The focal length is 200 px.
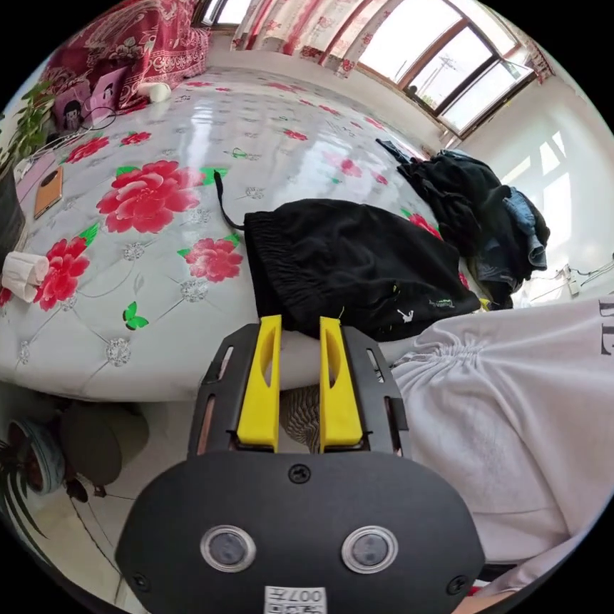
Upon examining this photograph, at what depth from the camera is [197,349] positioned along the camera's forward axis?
26.2cm

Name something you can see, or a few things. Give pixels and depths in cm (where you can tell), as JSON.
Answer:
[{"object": "loose drawstring", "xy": [219, 188], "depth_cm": 39.5}, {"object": "mattress", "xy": [194, 142]}]

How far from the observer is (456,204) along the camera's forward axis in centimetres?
77.5

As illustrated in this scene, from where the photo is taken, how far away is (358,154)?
2.696 feet

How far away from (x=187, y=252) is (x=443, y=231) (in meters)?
1.047

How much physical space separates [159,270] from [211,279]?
9.6cm

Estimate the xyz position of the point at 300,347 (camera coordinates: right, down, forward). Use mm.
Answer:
(-11, 67, 327)

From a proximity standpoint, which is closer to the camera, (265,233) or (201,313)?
(201,313)

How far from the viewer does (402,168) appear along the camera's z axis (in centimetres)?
98.1

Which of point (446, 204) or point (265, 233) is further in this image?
point (446, 204)

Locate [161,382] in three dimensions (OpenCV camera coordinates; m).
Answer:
(-0.213, 0.107, 0.231)

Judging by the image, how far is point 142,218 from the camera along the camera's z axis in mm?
298

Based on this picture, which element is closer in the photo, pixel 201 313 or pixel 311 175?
pixel 201 313

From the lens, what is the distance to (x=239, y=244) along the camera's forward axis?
0.364 meters

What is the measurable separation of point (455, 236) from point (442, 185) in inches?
14.72

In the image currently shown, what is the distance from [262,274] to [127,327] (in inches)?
9.38

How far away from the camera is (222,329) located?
28.6 cm

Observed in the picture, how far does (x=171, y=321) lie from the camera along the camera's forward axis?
0.849ft
